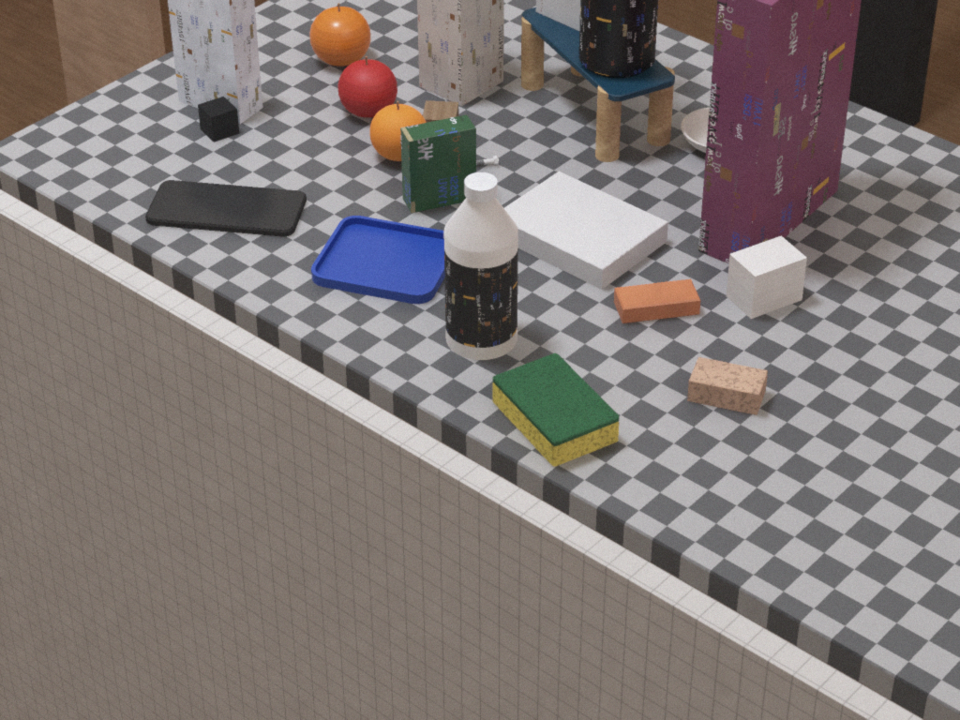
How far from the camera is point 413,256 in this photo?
2.124 m

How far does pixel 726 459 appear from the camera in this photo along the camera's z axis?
6.183 feet

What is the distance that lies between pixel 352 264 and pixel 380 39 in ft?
1.488

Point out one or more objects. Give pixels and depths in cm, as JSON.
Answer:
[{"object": "phone", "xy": [226, 208], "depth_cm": 218.3}, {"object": "tray", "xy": [382, 260], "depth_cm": 212.0}]

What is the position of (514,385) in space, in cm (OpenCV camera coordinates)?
(3.1, 2.4, 191.9)

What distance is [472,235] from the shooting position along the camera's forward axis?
6.291 ft

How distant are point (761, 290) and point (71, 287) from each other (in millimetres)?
759

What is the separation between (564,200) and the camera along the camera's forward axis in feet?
7.091

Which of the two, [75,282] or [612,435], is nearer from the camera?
[75,282]

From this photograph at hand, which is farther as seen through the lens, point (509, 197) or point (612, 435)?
point (509, 197)

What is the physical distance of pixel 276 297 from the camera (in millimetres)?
2076

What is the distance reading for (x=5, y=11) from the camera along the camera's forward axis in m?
4.359

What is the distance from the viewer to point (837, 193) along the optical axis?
221.5cm

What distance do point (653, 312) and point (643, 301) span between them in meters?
0.015

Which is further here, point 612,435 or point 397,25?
point 397,25

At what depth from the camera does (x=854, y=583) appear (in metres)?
1.762

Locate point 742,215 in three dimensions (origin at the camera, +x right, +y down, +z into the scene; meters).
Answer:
(0.259, -0.143, 2.071)

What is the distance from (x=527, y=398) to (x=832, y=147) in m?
0.482
